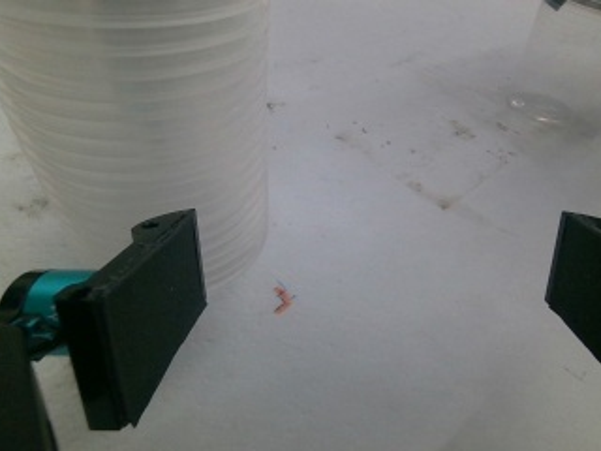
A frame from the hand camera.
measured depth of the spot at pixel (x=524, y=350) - 135 millimetres.
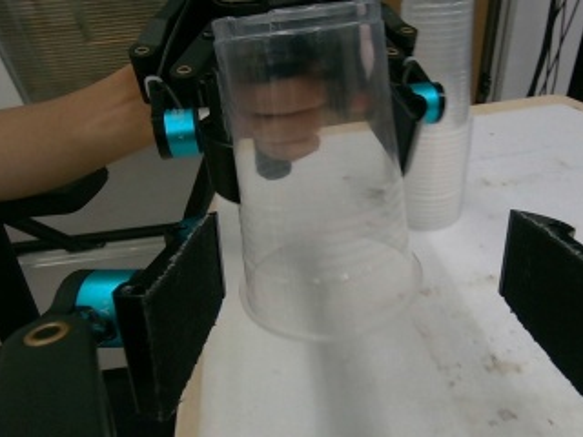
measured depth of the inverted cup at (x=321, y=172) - 108 millimetres.
